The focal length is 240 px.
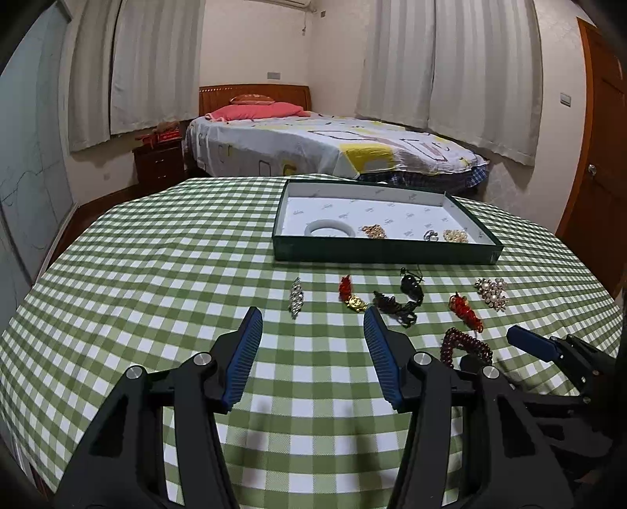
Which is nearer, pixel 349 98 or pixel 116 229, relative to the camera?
pixel 116 229

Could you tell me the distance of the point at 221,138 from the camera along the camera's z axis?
1.259 metres

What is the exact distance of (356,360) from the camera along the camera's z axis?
180mm

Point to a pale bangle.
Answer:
(330,229)

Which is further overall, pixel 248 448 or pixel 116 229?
pixel 116 229

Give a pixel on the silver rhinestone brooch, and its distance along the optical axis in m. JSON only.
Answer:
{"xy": [296, 297], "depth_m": 0.234}

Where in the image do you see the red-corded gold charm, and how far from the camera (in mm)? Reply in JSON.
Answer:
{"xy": [352, 299], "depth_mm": 231}

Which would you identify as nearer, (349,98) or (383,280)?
(383,280)

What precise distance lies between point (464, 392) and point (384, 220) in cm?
34.8

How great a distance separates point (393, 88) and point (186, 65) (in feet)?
6.271

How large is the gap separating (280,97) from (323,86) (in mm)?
523

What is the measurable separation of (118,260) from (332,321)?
0.307 metres

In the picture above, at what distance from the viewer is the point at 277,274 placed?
0.263 m

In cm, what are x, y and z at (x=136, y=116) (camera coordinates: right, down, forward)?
(-161.4, -124.1, 148.8)

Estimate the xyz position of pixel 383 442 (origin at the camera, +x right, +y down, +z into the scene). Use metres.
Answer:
(0.047, 0.127, 0.120)

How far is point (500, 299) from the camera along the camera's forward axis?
22.5cm

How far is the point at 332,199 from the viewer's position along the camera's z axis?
44.7 centimetres

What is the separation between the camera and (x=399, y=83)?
1.571 metres

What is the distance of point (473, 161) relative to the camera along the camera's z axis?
3.980ft

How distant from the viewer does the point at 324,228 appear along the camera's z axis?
350mm
